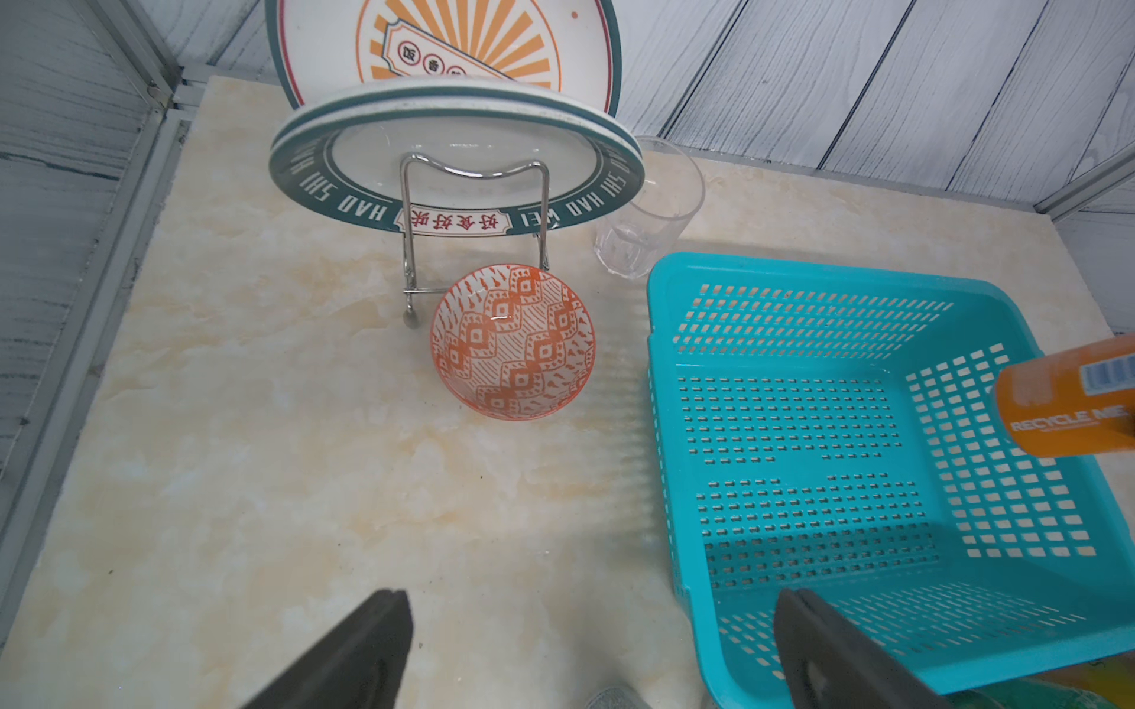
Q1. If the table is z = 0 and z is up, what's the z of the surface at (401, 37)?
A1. 147 mm.

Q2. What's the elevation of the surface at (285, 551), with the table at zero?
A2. 0 mm.

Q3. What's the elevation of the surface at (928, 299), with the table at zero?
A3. 92 mm.

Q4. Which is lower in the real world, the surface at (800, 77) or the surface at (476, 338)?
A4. The surface at (476, 338).

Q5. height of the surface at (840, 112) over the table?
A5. 56 mm.

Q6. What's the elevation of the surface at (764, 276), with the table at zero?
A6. 99 mm.

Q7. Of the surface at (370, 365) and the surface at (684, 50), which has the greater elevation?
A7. The surface at (684, 50).

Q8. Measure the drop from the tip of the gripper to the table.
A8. 208 mm.

